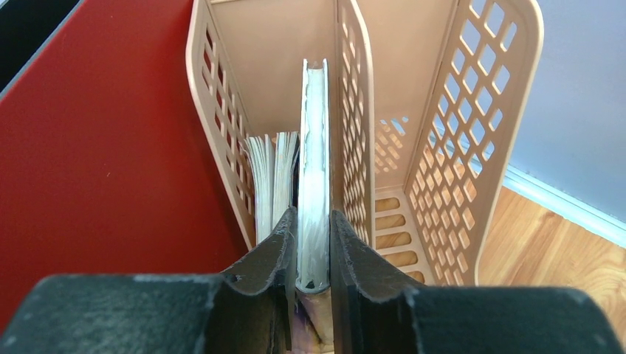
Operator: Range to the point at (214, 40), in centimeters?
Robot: About 19.2 centimeters.
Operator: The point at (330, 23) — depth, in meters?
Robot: I'd estimate 0.208 meters.
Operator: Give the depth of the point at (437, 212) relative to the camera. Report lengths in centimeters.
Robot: It's about 30.4 centimeters away.
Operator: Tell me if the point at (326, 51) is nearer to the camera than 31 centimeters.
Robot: Yes.
